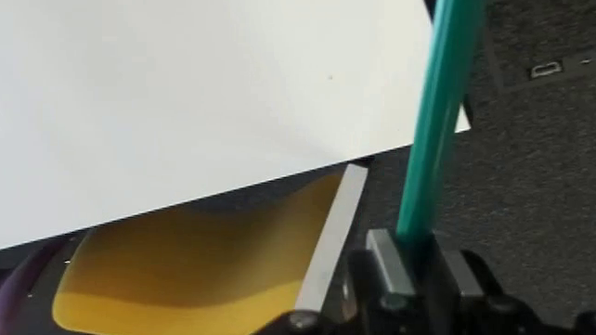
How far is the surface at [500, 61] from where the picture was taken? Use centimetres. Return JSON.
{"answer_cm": 134.2}
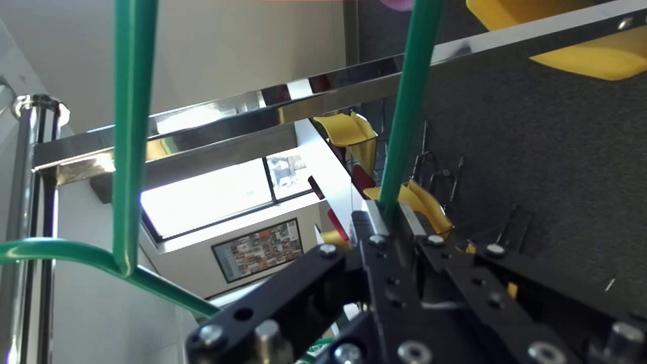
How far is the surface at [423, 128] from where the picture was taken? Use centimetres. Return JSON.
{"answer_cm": 273.0}
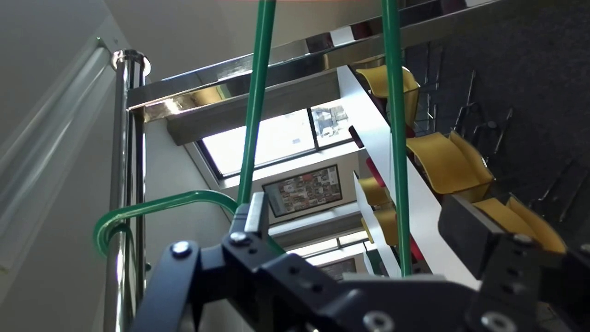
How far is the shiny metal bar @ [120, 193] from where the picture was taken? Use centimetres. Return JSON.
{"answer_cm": 25.2}
